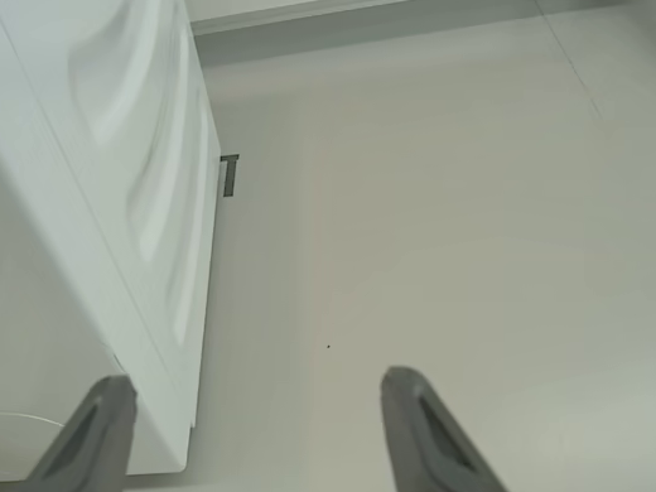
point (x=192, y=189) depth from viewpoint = 0.569 m
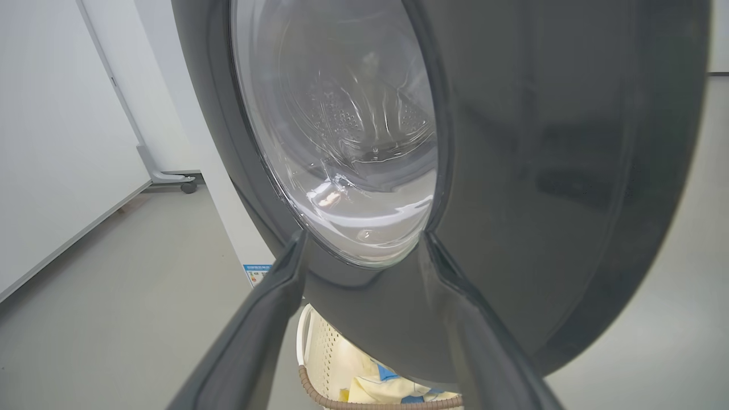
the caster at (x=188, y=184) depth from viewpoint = 1.152 m
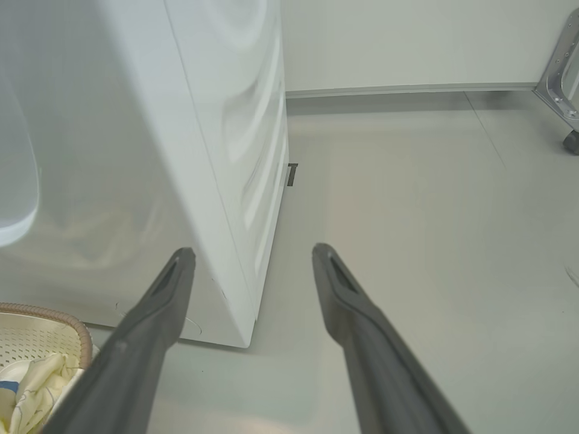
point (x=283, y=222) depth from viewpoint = 0.568 m
